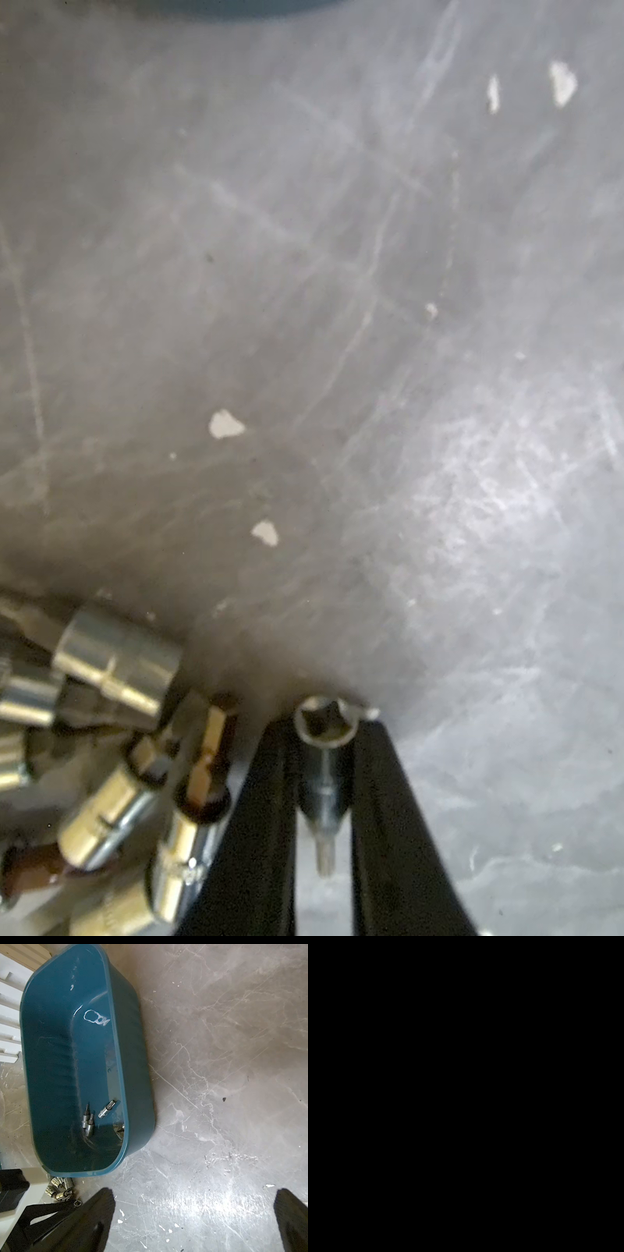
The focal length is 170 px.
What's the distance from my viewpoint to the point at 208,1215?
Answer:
Around 7.9 inches
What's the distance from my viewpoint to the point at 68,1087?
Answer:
Around 12.3 inches
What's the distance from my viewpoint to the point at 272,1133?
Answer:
Around 6.3 inches
